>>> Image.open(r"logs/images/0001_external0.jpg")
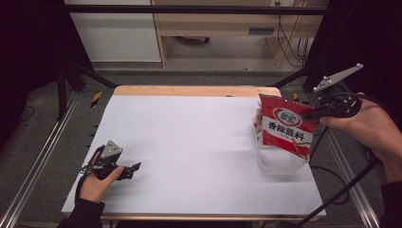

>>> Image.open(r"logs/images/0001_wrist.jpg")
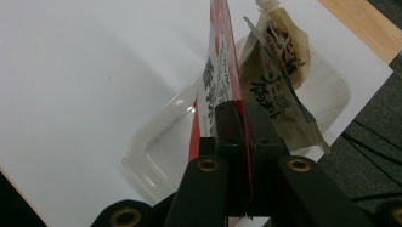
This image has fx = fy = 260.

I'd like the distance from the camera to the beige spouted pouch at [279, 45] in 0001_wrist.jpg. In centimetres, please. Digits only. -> 27.6
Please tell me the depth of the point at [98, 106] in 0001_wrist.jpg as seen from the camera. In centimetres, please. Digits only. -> 35.5
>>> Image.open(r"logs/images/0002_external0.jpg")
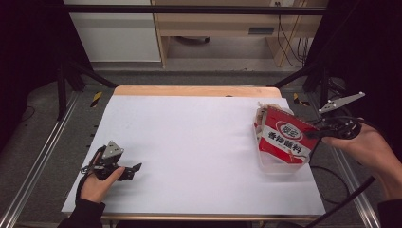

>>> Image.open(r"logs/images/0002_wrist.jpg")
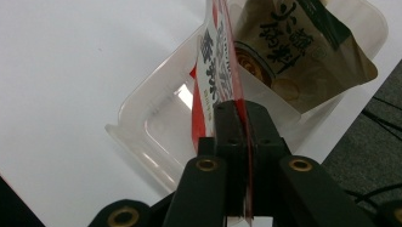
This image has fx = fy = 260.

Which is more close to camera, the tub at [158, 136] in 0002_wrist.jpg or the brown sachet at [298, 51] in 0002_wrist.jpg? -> brown sachet
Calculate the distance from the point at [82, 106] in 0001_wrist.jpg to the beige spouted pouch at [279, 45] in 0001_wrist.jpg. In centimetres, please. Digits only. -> 26.1
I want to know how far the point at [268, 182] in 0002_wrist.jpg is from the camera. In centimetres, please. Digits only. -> 7.9
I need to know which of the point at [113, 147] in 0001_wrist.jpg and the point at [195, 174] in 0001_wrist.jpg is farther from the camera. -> point at [113, 147] in 0001_wrist.jpg
